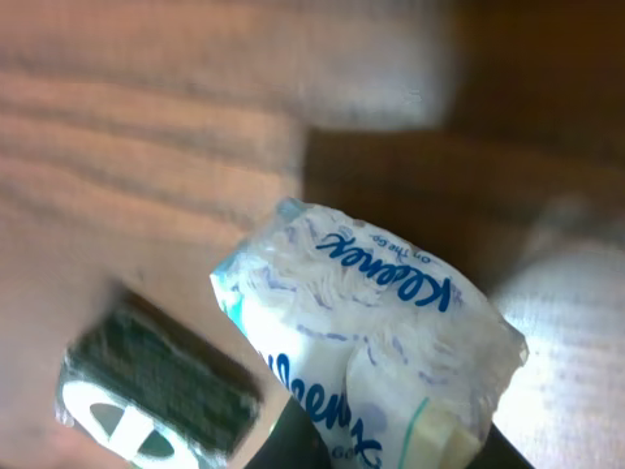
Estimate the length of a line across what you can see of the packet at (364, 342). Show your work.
Physical size ≈ 3.3 cm
Endpoints: (302, 405), (444, 262)
Size in the image = √((444 - 302)² + (405 - 262)²) = 202 px
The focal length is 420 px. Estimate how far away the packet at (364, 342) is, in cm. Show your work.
Distance from the camera = focal length × physical size / size in the image = 420 × 3.3 / 202 = 6.9 cm
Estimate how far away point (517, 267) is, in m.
0.083
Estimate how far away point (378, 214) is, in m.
0.086
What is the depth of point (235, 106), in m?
0.082
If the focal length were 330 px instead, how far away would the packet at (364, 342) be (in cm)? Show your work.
Distance from the camera = focal length × physical size / size in the image = 330 × 3.3 / 202 = 5.4 cm
